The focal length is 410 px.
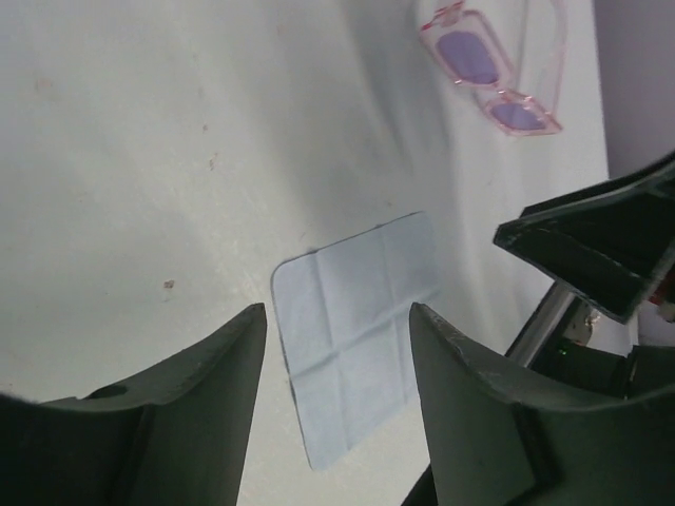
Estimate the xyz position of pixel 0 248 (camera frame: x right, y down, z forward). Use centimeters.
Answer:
(-11.7, -0.3, 14.0)

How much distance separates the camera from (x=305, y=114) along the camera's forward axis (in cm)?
21.5

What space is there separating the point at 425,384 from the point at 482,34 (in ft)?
0.713

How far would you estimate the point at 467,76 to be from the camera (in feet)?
0.945

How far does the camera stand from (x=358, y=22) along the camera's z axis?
0.762ft

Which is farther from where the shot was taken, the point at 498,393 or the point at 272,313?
the point at 272,313

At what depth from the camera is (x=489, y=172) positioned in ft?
1.117

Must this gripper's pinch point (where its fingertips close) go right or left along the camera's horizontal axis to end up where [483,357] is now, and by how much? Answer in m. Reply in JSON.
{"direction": "right", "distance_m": 0.034}

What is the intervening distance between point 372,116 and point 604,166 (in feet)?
1.365

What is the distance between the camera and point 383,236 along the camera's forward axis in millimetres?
264

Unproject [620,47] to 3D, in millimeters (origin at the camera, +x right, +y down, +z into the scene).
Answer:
(342, -255, 499)

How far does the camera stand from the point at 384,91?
0.252 meters

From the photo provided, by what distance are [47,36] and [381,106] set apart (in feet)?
0.550

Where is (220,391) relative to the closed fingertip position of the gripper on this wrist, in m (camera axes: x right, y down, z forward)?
(-0.025, 0.013, -0.057)

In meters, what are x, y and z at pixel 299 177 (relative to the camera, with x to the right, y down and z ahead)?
(-0.022, -0.041, 0.217)

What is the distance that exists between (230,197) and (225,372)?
11.4 centimetres

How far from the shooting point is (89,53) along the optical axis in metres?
0.150

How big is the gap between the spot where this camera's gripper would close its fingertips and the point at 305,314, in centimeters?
8.3

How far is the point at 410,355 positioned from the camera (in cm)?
29.7

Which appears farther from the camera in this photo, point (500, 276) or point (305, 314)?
point (500, 276)

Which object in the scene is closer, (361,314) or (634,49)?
(361,314)

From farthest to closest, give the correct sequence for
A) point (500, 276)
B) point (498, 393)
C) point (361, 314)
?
point (500, 276)
point (361, 314)
point (498, 393)

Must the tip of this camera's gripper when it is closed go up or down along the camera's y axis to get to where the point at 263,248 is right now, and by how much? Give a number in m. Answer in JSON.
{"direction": "up", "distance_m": 0.022}

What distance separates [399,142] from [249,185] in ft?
0.368

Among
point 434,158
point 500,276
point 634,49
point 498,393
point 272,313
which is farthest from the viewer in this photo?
point 634,49

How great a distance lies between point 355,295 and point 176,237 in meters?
0.115

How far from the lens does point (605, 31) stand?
49.7cm
